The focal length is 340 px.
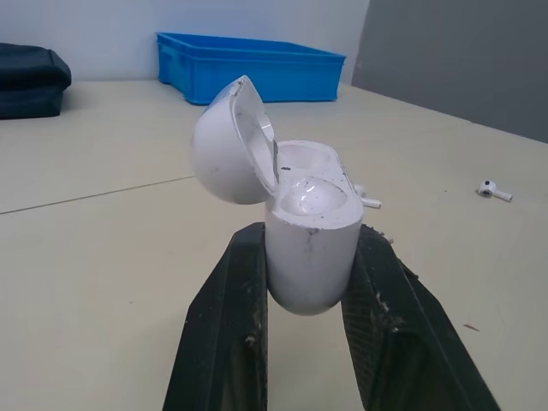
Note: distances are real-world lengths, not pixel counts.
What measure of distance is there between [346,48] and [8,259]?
0.858 metres

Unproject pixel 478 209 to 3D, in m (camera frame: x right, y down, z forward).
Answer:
(0.182, 0.003, 0.298)

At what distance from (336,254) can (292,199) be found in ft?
0.048

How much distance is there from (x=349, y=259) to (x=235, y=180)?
0.097 ft

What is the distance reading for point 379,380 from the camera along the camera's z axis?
0.063 metres

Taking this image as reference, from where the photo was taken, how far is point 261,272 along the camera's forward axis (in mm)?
68

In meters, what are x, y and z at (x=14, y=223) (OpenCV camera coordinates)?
(-0.165, 0.011, 0.210)

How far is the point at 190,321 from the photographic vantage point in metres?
0.062

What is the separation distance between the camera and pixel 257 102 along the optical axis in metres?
0.089

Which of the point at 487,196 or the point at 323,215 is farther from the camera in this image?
the point at 487,196

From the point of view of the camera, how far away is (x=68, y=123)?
379 millimetres

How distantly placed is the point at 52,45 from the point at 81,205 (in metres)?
0.411

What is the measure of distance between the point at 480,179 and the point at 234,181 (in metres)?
0.375

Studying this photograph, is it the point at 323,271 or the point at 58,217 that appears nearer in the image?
the point at 323,271

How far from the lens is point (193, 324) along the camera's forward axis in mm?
61

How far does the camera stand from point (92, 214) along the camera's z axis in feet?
0.747

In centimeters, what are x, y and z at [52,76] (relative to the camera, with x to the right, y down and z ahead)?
(-25.4, -14.8, 37.9)

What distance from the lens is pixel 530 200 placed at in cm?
32.7

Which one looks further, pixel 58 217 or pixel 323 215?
pixel 58 217

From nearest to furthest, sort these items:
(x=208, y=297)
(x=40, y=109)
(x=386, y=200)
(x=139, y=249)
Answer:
(x=208, y=297)
(x=139, y=249)
(x=386, y=200)
(x=40, y=109)

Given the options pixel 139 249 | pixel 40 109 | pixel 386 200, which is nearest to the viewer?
pixel 139 249

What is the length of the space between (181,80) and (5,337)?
1.455 ft

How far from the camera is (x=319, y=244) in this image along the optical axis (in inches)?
2.59
